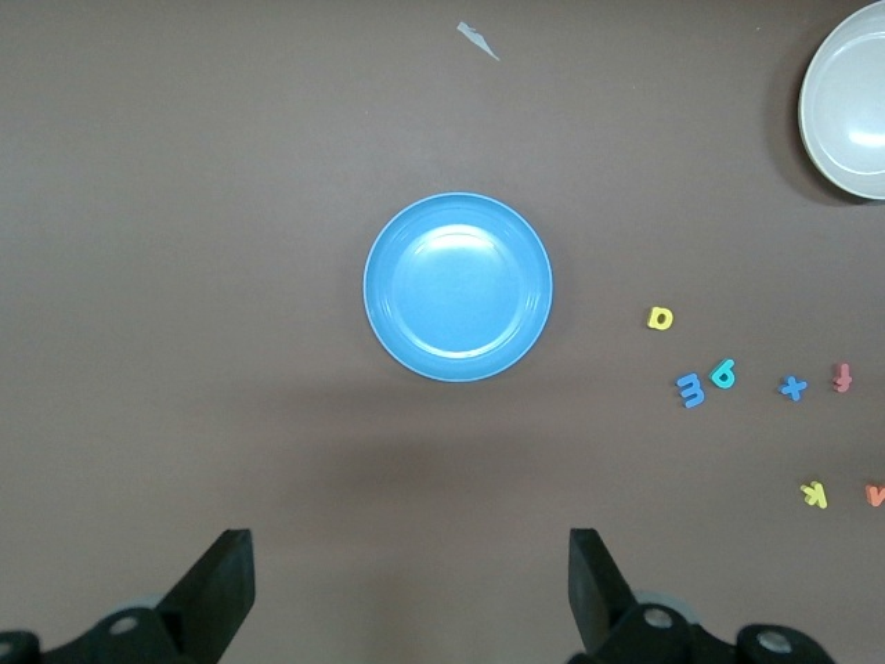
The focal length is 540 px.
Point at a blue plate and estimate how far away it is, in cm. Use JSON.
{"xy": [459, 277], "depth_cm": 57.5}
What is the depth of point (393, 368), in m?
0.591
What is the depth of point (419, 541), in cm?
61.8
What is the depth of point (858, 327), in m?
0.606
